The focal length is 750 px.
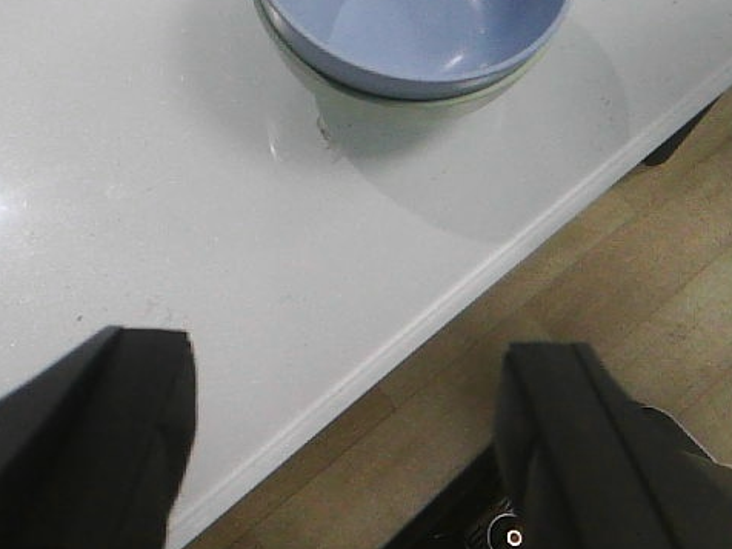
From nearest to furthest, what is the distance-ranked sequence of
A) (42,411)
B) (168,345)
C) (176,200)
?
(42,411)
(168,345)
(176,200)

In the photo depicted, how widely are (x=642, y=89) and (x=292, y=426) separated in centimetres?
23.0

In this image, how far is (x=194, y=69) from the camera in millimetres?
352

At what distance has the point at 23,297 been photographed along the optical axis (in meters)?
0.315

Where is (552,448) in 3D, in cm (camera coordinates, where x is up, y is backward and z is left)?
(-2.0, -9.2, -2.2)

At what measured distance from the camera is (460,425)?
3.561 ft

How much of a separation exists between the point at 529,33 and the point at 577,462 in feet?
0.855

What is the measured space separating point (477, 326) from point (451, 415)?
136mm

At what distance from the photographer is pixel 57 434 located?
0.288ft

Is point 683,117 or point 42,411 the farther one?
point 683,117

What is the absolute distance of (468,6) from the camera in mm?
351

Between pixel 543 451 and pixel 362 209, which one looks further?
pixel 362 209

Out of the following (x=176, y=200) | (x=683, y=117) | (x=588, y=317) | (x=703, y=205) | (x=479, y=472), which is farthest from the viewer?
(x=703, y=205)

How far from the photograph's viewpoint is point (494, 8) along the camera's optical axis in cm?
34.3

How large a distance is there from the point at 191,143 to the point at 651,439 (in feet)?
0.933

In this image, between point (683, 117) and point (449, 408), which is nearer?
point (683, 117)

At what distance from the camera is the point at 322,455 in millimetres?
1056

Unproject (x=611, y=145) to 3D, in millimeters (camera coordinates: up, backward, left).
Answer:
(61, -355, -116)

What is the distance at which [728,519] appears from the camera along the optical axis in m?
0.080

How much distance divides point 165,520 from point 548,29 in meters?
0.245

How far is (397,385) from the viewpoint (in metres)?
1.091

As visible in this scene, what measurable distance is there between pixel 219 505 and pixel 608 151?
0.758 feet

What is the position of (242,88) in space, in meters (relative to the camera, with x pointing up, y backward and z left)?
(0.088, -0.350, 0.059)
